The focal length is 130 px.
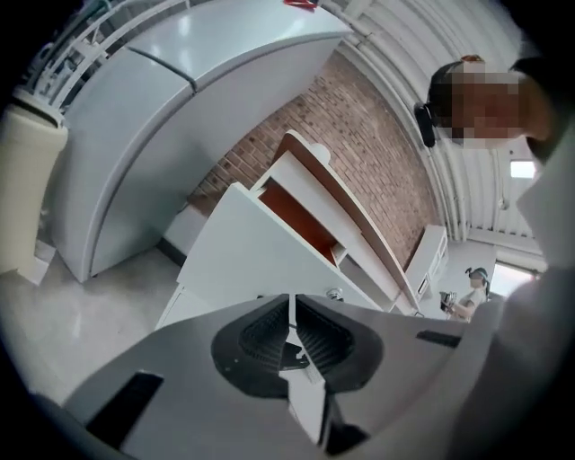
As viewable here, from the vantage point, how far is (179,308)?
0.28m

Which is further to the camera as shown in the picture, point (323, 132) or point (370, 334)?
point (323, 132)

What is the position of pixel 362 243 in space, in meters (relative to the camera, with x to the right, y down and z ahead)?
(0.247, 0.048, 0.426)

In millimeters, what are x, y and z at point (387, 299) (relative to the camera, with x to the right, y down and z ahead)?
(500, 361, 558)

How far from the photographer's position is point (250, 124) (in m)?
0.61

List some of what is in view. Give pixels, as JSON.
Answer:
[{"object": "white panel", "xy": [252, 261]}]

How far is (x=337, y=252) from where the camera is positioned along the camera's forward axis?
1.322 feet

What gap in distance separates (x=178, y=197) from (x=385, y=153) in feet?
5.55

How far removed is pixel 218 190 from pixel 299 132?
667mm

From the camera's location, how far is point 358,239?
0.42m

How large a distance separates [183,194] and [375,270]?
945 millimetres

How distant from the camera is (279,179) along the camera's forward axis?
12.16 inches

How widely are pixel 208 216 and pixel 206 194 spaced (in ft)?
0.45

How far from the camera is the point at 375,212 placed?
1110 mm

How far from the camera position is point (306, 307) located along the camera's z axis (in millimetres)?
87

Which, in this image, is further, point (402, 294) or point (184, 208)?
point (184, 208)

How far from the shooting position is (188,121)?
26.7 centimetres

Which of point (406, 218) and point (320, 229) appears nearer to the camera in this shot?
point (320, 229)
